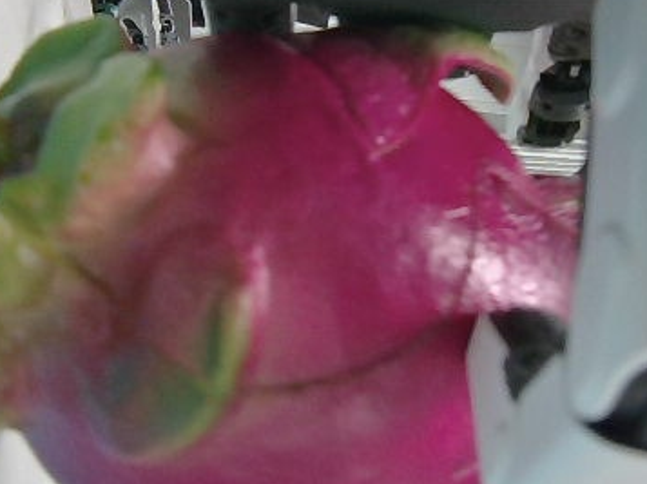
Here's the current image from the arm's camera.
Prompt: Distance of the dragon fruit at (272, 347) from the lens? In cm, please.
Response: 9.8 cm.

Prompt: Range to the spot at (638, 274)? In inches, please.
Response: 2.8 in.

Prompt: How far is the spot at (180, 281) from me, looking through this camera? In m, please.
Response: 0.098 m.

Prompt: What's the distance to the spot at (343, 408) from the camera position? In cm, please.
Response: 10.2 cm.

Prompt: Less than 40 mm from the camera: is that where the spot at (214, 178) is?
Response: No.

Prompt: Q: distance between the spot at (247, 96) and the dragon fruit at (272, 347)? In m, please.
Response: 0.031 m.

